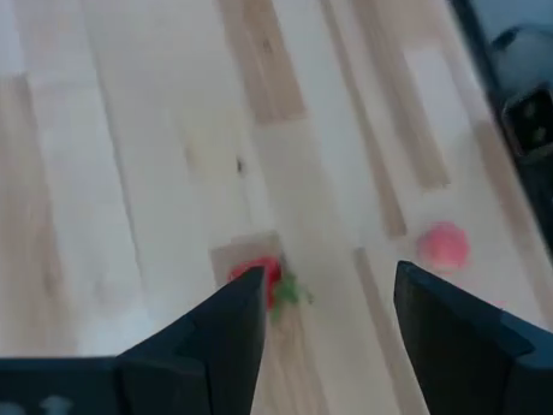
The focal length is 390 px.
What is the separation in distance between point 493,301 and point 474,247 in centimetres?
3.9

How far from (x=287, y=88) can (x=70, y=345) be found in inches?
8.60

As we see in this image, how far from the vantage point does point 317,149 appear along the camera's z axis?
27.4cm

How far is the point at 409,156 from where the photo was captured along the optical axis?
0.279 m

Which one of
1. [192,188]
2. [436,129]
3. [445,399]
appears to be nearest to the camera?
[445,399]

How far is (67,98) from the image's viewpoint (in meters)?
0.267

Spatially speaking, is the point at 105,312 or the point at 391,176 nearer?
the point at 105,312

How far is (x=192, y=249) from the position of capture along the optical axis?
25.2 centimetres

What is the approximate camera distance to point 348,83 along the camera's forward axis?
0.287 meters

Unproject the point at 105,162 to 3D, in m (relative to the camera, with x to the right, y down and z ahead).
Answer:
(-0.112, -0.029, 0.259)

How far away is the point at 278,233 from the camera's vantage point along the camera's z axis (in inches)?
10.17

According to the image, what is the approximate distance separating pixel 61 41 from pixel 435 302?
0.982ft

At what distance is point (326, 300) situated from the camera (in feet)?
0.825

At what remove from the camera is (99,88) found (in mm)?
270

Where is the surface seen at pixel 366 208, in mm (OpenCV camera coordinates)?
(62, 1, 267)

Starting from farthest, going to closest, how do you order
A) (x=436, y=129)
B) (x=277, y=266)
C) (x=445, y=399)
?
1. (x=436, y=129)
2. (x=277, y=266)
3. (x=445, y=399)

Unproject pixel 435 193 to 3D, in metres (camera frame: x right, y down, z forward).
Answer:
(0.114, -0.010, 0.274)

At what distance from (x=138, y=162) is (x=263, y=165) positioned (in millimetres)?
83

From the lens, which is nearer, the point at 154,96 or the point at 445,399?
the point at 445,399

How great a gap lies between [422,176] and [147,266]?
0.648 ft

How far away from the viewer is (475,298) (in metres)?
0.080

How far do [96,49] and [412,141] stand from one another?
23.3cm
